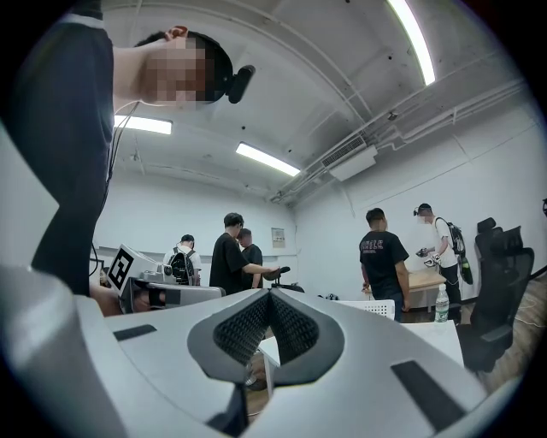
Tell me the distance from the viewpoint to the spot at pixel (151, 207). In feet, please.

6.6

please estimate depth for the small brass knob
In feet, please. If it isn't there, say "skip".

skip

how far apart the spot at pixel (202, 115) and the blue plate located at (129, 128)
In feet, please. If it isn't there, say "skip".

skip

